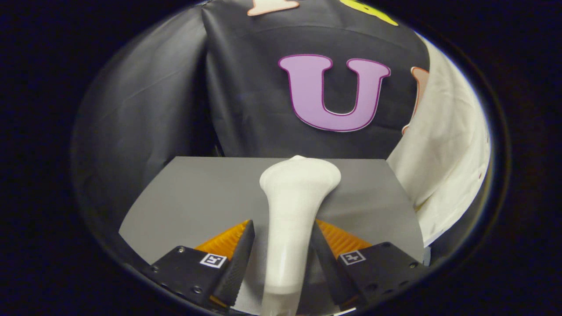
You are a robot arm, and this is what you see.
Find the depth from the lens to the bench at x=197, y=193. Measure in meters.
0.220 m
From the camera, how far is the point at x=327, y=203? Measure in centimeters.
19.4 cm
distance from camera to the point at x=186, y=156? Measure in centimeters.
37.7 cm
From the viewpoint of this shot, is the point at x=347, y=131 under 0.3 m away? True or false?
False
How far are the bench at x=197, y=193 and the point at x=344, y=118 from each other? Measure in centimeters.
46.6 cm
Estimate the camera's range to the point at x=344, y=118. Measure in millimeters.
422 mm
